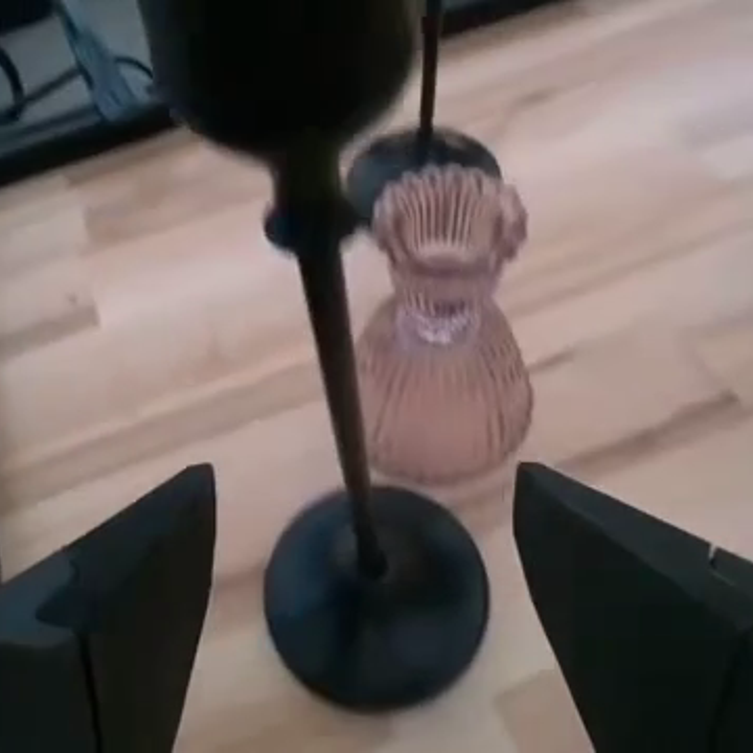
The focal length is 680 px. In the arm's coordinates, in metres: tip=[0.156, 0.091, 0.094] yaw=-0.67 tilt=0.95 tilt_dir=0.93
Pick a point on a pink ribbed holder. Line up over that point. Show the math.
Pink ribbed holder: pixel (442, 333)
Where the gripper would land: (363, 653)
Gap right in the picture ≈ 0.026 m
Gap up in the picture ≈ 0.078 m
Picture right, in the arm's axes = (cos(yaw), sin(yaw)) = (cos(-0.67), sin(-0.67)) = (0.784, -0.621)
Picture up, in the arm's axes = (-sin(yaw), cos(yaw)) = (0.621, 0.784)
Move = gap right × picture right + gap up × picture up = 0.026 × (0.784, -0.621) + 0.078 × (0.621, 0.784) = (0.069, 0.045) m
New position = tip + move = (0.156, 0.091) + (0.069, 0.045) = (0.225, 0.136) m
Length of the move = √(0.069² + 0.045²) = 0.082 m
Lined up already (within 0.02 m)? 0.082 ≥ 0.02, so no
